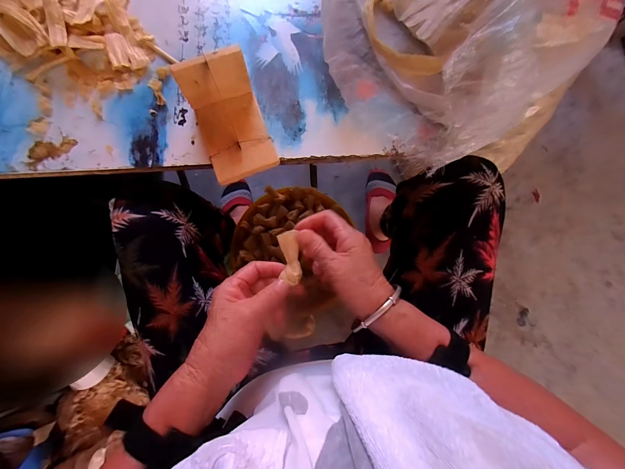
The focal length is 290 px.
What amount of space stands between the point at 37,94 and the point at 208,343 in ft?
1.202

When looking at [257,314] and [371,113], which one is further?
[371,113]

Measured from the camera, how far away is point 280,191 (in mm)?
586

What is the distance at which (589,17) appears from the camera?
29.5cm

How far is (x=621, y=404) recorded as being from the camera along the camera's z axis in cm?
73.9

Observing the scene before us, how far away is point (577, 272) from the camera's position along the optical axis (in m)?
0.790

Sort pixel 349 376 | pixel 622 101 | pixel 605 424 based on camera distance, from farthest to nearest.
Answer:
1. pixel 622 101
2. pixel 605 424
3. pixel 349 376

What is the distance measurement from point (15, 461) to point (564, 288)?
124.5cm

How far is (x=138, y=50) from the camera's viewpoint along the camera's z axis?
1.189 ft

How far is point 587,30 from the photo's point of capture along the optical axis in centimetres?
30.3

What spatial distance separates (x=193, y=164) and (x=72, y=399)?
2.050 ft

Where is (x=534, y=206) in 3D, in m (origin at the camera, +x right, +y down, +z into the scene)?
(0.616, -0.079, 0.803)

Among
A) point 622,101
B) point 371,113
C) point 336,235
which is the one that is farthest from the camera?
point 622,101

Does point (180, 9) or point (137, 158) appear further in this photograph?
point (180, 9)

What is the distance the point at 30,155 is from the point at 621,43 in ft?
4.852

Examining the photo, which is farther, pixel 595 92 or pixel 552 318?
pixel 595 92

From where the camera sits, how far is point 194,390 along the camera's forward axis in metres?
0.247

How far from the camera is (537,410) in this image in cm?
25.6

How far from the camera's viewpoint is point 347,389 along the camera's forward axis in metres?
0.245

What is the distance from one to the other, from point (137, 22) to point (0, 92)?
7.32 inches

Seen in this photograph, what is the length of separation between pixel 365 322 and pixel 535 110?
1.313ft

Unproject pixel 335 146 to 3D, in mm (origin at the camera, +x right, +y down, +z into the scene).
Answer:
(27, -106, 349)

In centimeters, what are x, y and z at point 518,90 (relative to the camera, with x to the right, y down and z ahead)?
(19.3, -13.5, 27.3)
